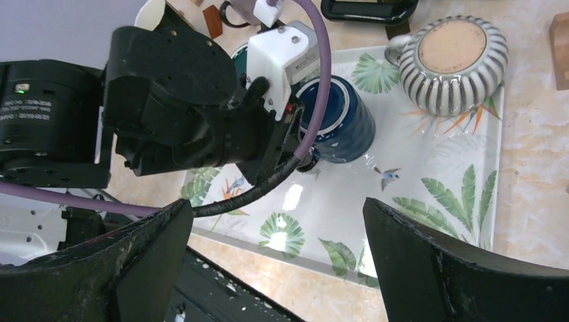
Q1. How far do I shift left or right to line up with the leaf-printed tray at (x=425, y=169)?
A1. The horizontal offset in the image from the tool tip to the leaf-printed tray is 16.9 cm right.

Q2. Are my fingertips within 10 cm of the mug at (x=449, y=58)?
A2. No.

Q3. Teleop check — nudging the hand 30 cm forward, would it still be short of the leaf-printed tray?
A3. No.

